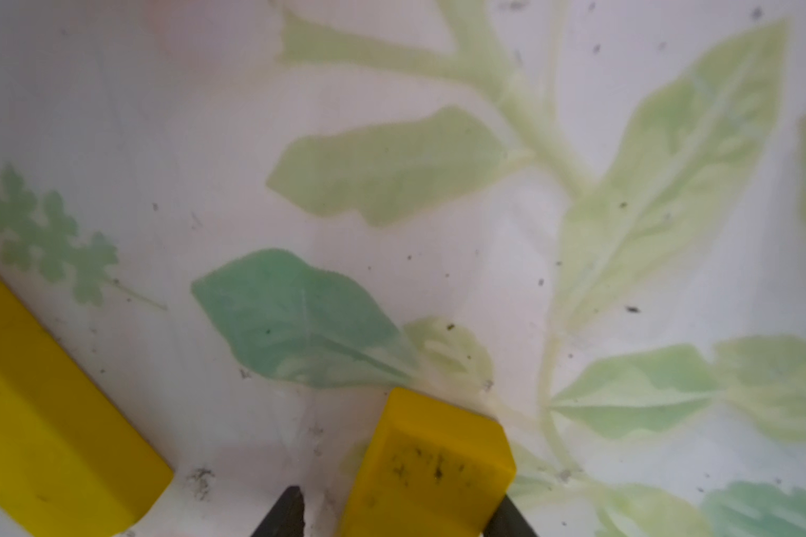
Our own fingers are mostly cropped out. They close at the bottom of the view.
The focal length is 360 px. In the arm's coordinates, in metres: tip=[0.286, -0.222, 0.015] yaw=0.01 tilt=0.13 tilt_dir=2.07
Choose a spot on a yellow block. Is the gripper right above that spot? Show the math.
Yellow block: pixel (417, 526)
Spot straight below the gripper: (396, 506)
Gap right in the image ≈ 0.005 m
Gap up in the image ≈ 0.006 m (measured in the arm's xy plane; from this camera angle, the point appears below the landing spot)
Image right, in the arm's axes = (cos(yaw), sin(yaw)) = (cos(0.01), sin(0.01)) = (1.000, 0.010)
Image up, in the arm's axes = (-sin(yaw), cos(yaw)) = (-0.010, 1.000)
Move = gap right * image right + gap up * image up = 0.005 * (1.000, 0.010) + 0.006 * (-0.010, 1.000) = (0.005, 0.006) m
Goal = tip + move = (0.286, -0.222) + (0.005, 0.006) = (0.291, -0.216) m
Distance to move = sqrt(0.005^2 + 0.006^2) = 0.008 m
Lined up (within 0.02 m)? 0.008 < 0.02, so yes
